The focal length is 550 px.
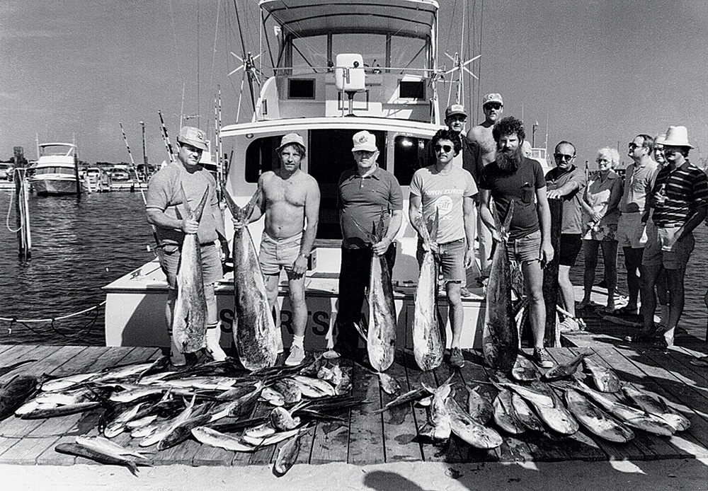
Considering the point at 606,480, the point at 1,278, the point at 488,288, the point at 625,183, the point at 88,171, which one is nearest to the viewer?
the point at 606,480

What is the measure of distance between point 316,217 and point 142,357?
1890 millimetres

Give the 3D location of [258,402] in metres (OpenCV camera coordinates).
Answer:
(-0.61, 1.00, 3.52)

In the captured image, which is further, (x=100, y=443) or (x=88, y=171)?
(x=88, y=171)

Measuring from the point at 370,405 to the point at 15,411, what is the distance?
2256 millimetres

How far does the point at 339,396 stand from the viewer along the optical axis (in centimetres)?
368

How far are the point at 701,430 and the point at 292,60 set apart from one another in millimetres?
6981

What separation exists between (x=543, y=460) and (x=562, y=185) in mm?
3313

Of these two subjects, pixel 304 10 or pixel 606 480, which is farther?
pixel 304 10

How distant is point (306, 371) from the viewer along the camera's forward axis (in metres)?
4.02

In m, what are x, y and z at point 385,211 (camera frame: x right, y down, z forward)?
(0.24, -0.27, 4.29)

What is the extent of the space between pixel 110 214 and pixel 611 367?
3595cm

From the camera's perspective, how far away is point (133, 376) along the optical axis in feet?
12.9

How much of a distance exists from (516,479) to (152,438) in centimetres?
199

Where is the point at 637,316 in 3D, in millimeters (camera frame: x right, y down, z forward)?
(3227, 810, 6293)

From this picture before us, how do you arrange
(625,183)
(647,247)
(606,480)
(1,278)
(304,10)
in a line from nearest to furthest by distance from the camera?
(606,480)
(647,247)
(625,183)
(304,10)
(1,278)

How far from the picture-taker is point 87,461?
117 inches

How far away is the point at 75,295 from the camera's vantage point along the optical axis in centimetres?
1366

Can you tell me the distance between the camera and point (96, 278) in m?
15.8

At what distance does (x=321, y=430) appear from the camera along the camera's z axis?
3285mm

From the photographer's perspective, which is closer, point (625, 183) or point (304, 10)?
point (625, 183)

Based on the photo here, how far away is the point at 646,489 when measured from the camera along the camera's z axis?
276cm

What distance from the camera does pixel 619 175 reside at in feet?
20.8
